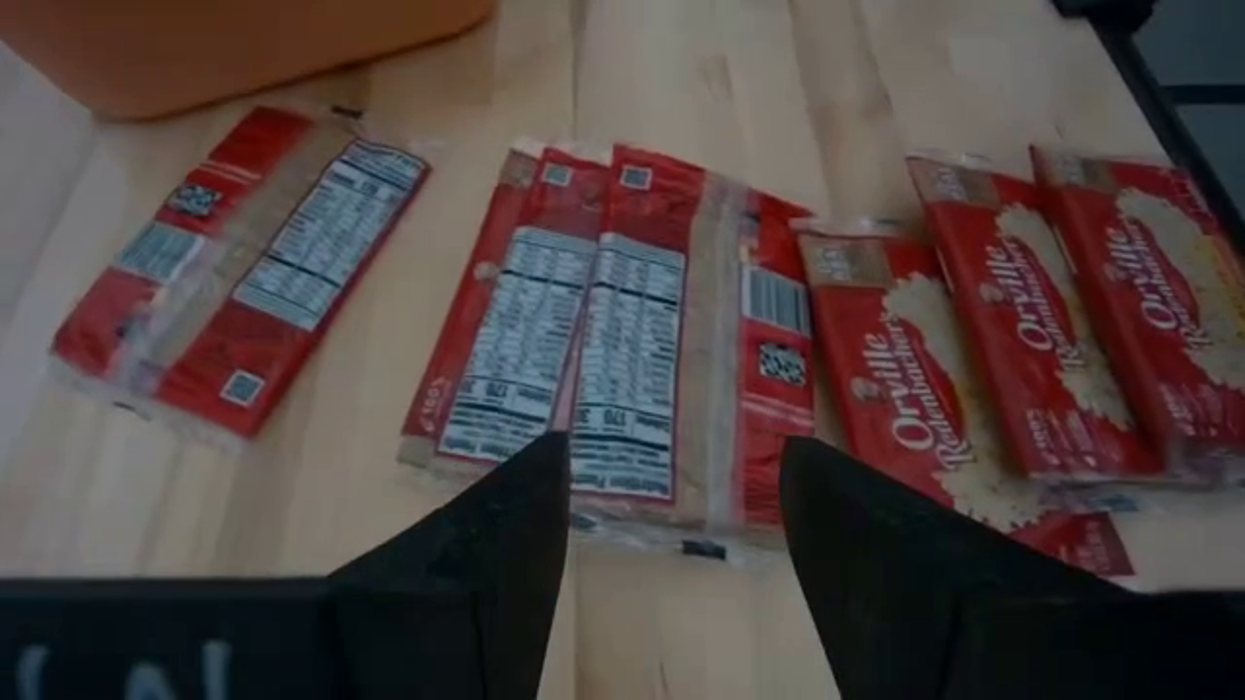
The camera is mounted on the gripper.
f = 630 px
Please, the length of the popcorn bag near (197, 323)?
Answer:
about 0.174 meters
